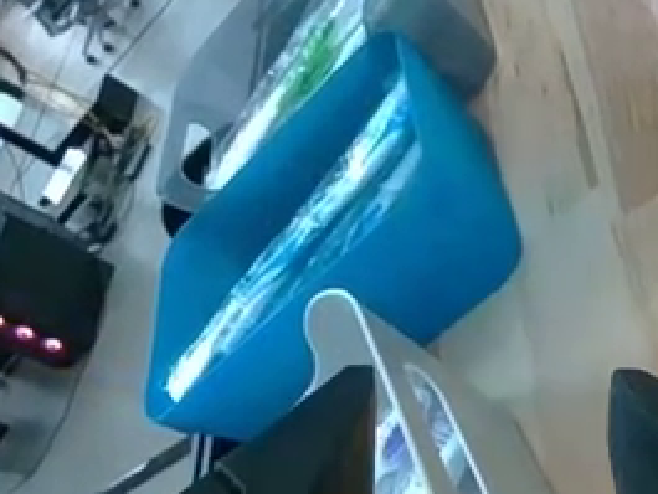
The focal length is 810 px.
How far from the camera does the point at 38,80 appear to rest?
473.9cm

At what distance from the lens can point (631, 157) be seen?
1.011 feet

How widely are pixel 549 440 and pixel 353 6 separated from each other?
0.248 meters

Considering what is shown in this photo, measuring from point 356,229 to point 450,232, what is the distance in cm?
5.7

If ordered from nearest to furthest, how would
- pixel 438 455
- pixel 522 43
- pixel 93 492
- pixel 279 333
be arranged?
pixel 438 455 → pixel 279 333 → pixel 522 43 → pixel 93 492

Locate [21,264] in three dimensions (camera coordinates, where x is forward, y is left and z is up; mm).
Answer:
(3479, 1246, -74)

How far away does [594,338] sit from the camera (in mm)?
280

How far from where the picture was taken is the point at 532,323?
12.16 inches

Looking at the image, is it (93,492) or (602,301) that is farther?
(93,492)

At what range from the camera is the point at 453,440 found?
239 millimetres

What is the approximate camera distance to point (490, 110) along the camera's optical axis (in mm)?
406

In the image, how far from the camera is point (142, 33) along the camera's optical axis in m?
5.174

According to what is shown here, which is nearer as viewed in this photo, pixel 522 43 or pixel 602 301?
pixel 602 301

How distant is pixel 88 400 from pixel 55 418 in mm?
311

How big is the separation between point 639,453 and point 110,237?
4081 millimetres

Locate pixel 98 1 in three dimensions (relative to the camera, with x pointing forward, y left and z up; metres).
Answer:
(5.245, 1.405, 1.520)

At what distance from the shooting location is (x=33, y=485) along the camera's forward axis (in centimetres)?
326.9

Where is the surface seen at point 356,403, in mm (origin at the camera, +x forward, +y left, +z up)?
(93, -3, -18)

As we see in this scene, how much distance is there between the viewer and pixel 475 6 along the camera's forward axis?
0.450 metres

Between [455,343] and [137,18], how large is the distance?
5472 mm

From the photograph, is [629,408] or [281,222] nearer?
[629,408]

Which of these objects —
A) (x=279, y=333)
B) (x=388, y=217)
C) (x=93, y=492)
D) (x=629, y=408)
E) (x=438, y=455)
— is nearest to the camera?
(x=629, y=408)

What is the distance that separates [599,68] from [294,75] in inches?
6.81
